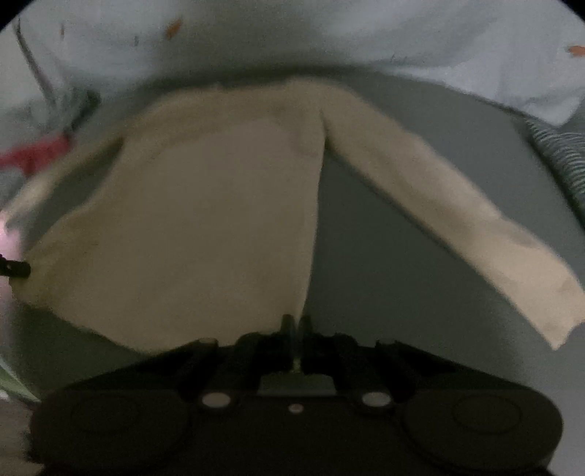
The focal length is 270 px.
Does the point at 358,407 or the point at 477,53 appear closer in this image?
the point at 358,407

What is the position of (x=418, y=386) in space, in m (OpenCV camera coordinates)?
(0.032, 0.035, 0.061)

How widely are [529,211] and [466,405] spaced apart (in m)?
0.309

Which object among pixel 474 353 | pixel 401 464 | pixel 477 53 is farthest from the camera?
pixel 477 53

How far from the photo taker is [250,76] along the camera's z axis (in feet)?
1.497

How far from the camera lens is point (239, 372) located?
0.069 m

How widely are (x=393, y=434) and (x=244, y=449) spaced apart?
29 millimetres

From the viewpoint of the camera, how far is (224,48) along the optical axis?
1.303 feet

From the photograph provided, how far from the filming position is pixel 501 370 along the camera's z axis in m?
0.159

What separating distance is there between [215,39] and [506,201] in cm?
52.3

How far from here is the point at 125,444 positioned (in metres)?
0.035

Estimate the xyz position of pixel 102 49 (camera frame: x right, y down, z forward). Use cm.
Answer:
(-41.5, -43.3, 36.5)

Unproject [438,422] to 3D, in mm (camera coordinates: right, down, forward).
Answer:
(30, 36, 43)

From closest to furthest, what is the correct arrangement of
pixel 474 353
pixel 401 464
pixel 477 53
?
pixel 401 464 → pixel 474 353 → pixel 477 53

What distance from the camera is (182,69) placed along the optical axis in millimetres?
436

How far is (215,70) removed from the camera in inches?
17.48

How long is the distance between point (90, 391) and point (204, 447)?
1.38 inches

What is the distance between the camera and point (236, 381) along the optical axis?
0.207 feet

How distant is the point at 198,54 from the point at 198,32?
0.158ft

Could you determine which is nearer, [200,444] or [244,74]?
[200,444]

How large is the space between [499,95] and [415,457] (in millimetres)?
641

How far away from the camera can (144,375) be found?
2.41 inches
